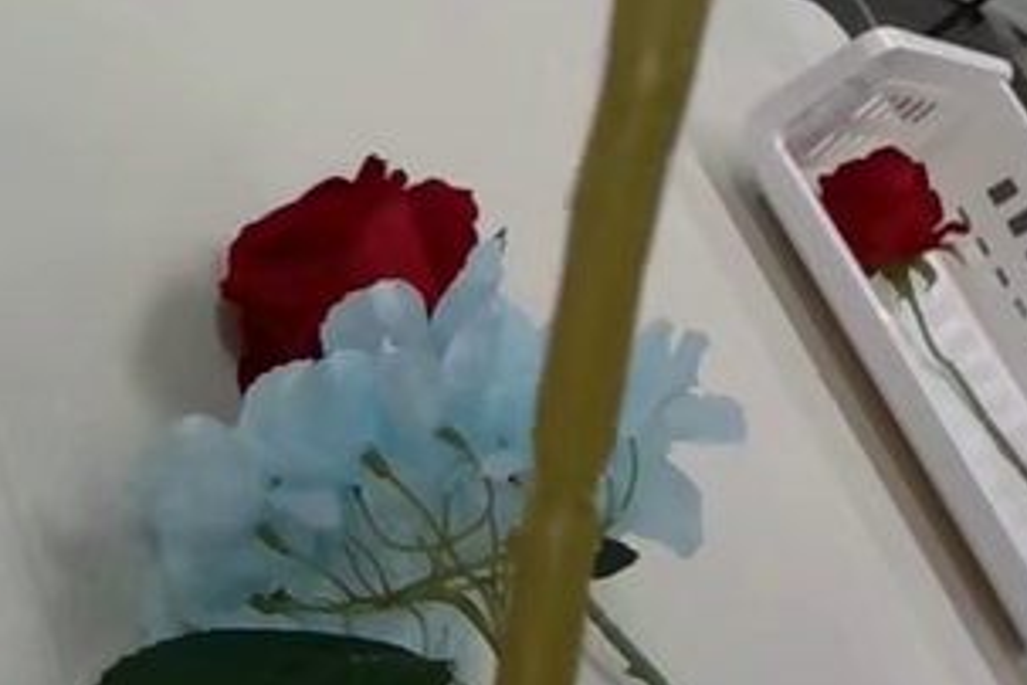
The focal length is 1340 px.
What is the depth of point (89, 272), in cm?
39.2
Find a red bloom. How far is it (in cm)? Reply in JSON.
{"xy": [283, 279], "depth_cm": 39.0}
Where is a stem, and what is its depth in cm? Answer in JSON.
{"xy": [628, 649], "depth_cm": 46.1}
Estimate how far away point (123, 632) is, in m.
0.33
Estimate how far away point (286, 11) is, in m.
0.55
